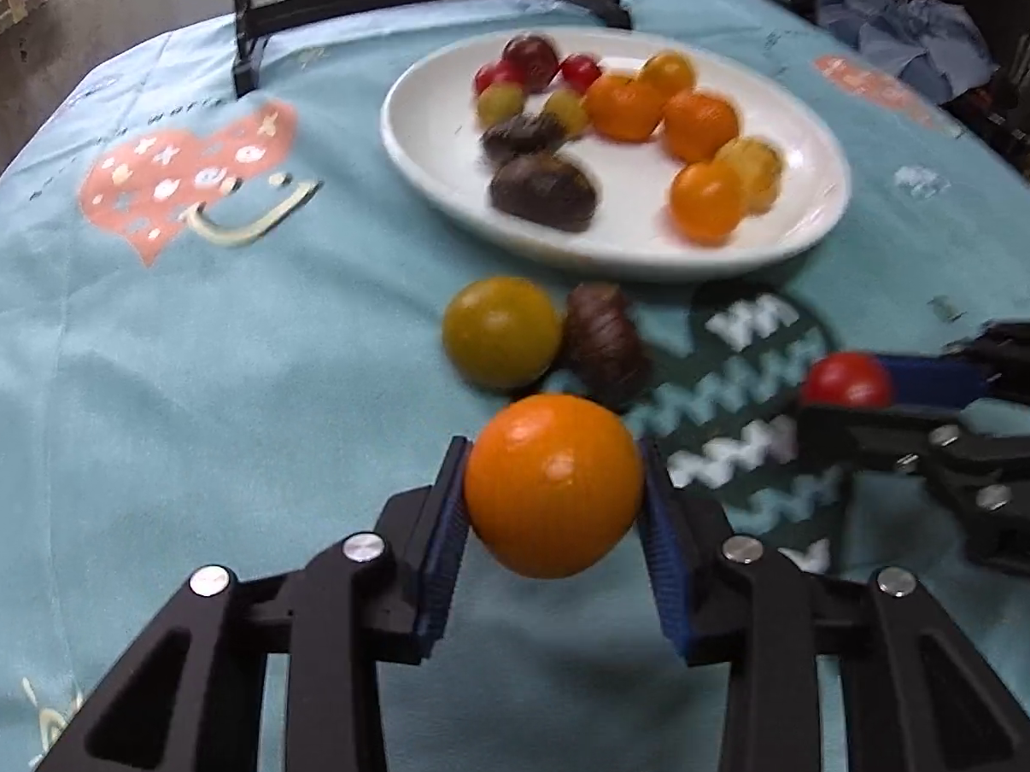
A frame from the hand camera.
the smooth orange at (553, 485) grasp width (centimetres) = 3.7
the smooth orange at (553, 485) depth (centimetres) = 9.2
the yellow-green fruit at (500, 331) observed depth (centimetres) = 16.7
